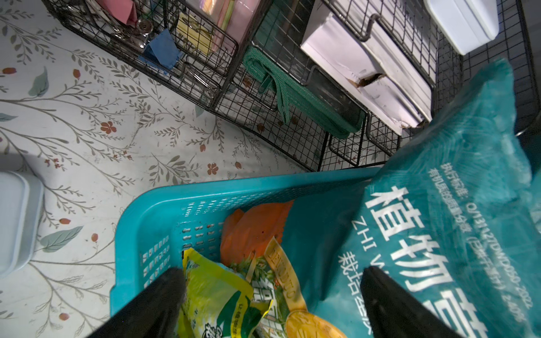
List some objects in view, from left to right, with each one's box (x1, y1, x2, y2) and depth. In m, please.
1. turquoise plastic basket: [110, 168, 378, 315]; 0.174 m
2. yellow green plastic packet: [178, 248, 270, 338]; 0.169 m
3. orange plastic bag: [220, 200, 293, 266]; 0.209 m
4. green cloth: [243, 46, 360, 139]; 0.225 m
5. teal plastic bag: [281, 60, 541, 338]; 0.110 m
6. white cardboard box: [301, 0, 432, 135]; 0.194 m
7. white plastic container: [424, 0, 499, 55]; 0.182 m

